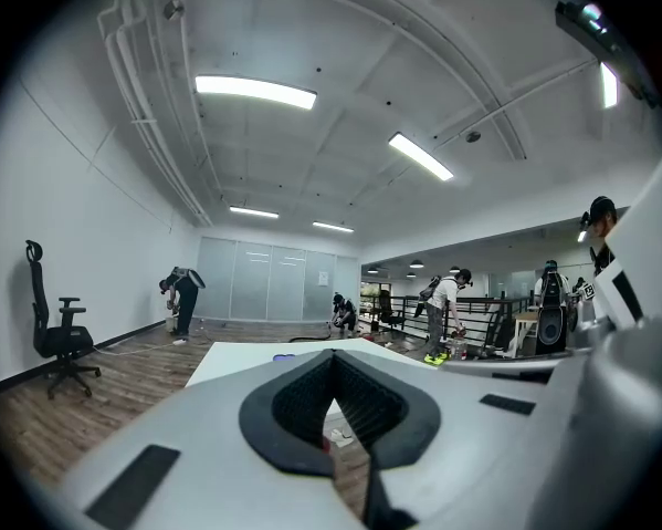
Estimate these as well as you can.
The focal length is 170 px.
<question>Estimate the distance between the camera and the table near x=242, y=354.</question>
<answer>0.63 meters.</answer>
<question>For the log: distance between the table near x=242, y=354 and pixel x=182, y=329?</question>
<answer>2.93 meters.</answer>
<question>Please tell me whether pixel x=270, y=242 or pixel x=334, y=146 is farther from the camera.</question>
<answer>Pixel x=270, y=242.</answer>
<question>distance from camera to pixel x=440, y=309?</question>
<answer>2.17 meters.</answer>
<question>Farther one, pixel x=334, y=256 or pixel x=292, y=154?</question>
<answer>Pixel x=334, y=256.</answer>
